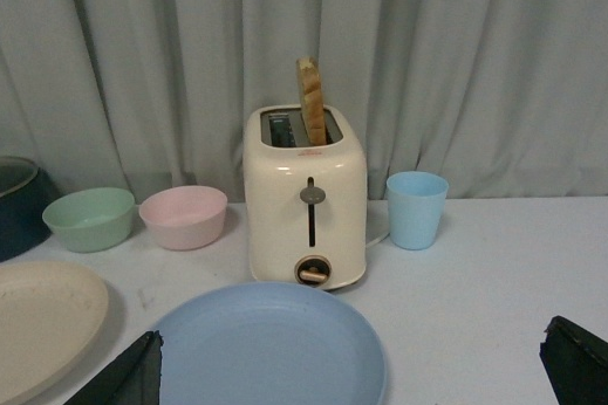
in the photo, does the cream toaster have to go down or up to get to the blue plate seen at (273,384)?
down
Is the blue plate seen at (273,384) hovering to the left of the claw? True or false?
true
